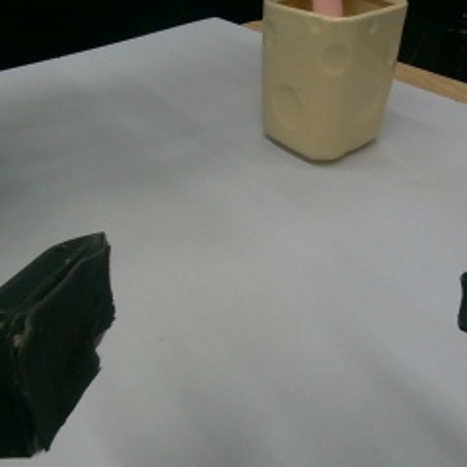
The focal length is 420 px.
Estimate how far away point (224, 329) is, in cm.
22.2
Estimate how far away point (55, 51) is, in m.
0.624
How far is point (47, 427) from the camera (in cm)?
6.8
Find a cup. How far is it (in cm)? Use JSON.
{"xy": [329, 55], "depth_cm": 27.3}
